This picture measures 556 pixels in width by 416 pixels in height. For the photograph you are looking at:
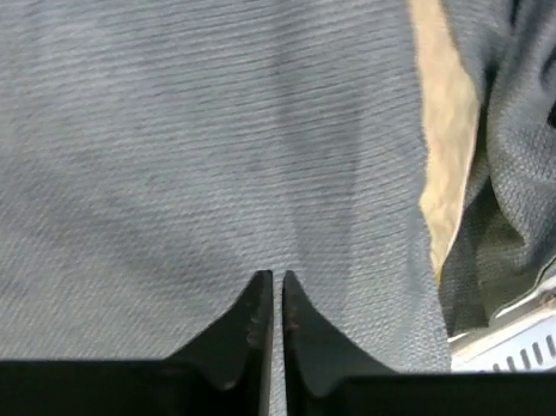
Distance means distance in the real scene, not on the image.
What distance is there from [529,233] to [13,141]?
222mm

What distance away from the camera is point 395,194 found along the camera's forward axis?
7.16 inches

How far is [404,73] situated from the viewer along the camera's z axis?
172 mm

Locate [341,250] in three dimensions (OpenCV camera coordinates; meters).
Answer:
(0.025, 0.017, 0.183)

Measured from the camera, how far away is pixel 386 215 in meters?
0.183

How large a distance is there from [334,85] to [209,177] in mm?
56

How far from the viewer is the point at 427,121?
0.597 ft

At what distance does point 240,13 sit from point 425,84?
7.3cm

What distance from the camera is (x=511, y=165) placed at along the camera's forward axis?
0.671 ft

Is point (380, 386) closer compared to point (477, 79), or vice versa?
point (380, 386)

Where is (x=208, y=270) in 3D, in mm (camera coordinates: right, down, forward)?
(-27, 25, 182)

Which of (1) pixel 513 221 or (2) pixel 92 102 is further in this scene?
(1) pixel 513 221

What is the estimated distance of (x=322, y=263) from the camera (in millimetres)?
184

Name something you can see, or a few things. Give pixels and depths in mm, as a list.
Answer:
- grey-blue cloth (147,115): 171 mm
- cream strip (444,139): 190 mm

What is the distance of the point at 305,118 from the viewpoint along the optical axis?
0.172m

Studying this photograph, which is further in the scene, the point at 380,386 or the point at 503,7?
the point at 503,7

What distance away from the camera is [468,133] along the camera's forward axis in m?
0.199

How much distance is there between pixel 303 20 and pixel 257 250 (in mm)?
85
